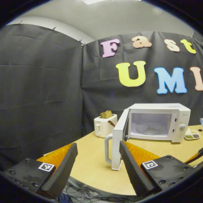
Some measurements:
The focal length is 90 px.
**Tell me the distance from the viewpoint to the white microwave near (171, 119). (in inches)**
17.2 inches

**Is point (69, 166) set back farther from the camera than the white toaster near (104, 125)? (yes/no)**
no

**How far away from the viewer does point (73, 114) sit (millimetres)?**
1054 millimetres

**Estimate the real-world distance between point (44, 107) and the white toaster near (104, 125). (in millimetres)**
603 millimetres

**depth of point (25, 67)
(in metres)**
0.570 metres

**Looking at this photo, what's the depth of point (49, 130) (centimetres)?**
76.7 centimetres

